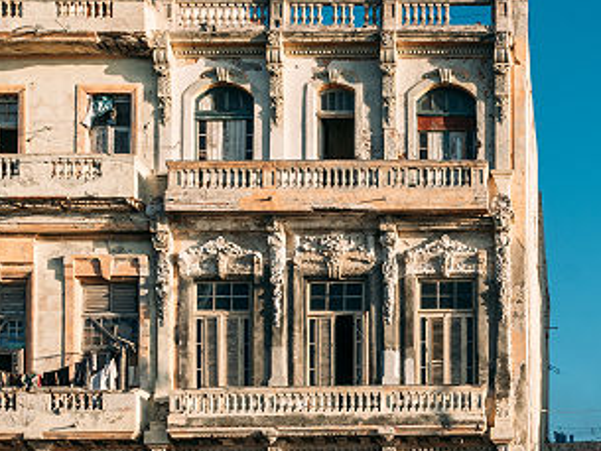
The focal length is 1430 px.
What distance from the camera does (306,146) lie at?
3435 cm

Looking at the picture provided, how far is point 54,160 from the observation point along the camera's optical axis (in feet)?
110

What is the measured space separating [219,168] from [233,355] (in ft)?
14.4

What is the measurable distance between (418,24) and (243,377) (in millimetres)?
9273

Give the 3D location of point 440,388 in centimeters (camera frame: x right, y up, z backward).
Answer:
(309, -362, -3140)

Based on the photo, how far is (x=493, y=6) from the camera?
3371 centimetres

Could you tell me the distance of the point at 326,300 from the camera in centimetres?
3331

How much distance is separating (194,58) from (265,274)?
5.60 m

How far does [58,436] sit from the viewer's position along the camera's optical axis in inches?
1268

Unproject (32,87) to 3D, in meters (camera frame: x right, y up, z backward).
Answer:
(-6.37, 3.27, -34.94)

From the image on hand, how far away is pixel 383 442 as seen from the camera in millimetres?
31740

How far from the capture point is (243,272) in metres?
33.4

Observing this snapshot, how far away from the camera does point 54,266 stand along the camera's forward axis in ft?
111

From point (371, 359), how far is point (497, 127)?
623 cm

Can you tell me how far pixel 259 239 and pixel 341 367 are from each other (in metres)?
3.56

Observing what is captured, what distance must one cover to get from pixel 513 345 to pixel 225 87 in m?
9.31

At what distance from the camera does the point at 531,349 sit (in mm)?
39453

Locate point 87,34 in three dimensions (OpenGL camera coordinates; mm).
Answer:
(-4957, 4454, -34259)
